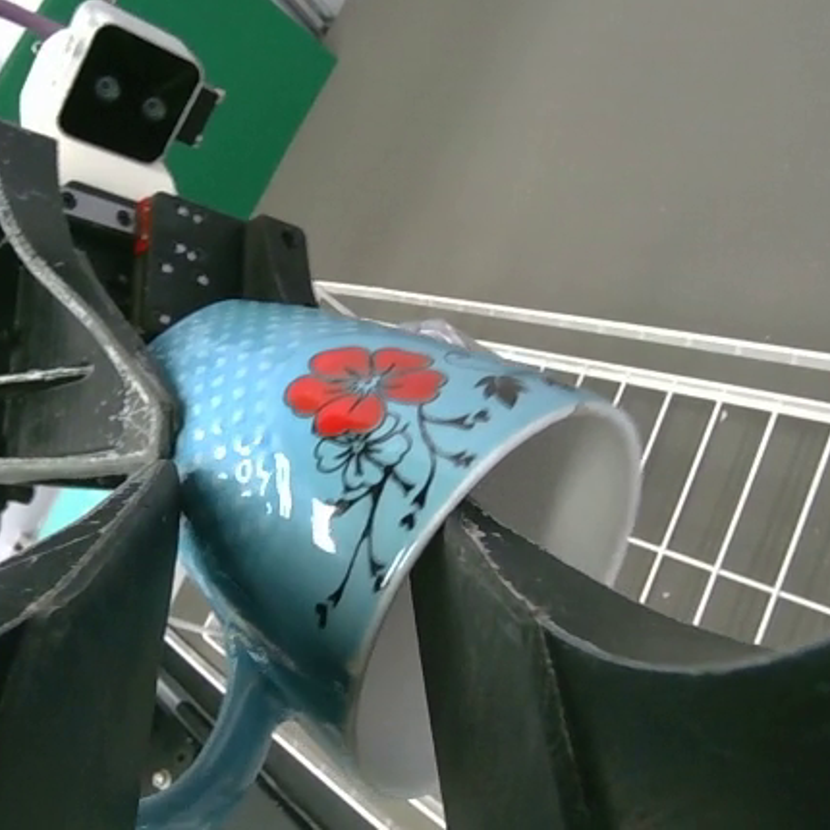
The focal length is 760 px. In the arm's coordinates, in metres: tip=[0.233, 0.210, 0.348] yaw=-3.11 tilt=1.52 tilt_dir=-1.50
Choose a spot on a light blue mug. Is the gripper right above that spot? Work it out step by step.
Light blue mug: pixel (334, 435)
Spot straight below the gripper: (291, 475)
Gap right in the image ~ 0.019 m
Gap up in the image ~ -0.005 m (measured parallel to the ground, though from here the point appears above the landing spot)
Image right, in the arm's axes = (cos(yaw), sin(yaw)) = (cos(-3.11), sin(-3.11)) = (-1.000, -0.032)
Image up, in the arm's axes = (-sin(yaw), cos(yaw)) = (0.032, -1.000)
Move = gap right * image right + gap up * image up = 0.019 * (-1.000, -0.032) + (-0.005) * (0.032, -1.000) = (-0.019, 0.004) m
New position = tip + move = (0.233, 0.210) + (-0.019, 0.004) = (0.214, 0.214) m
Distance to move = sqrt((-0.019)**2 + 0.004**2) = 0.019 m
Lined up (within 0.02 m)? 0.019 < 0.02, so yes
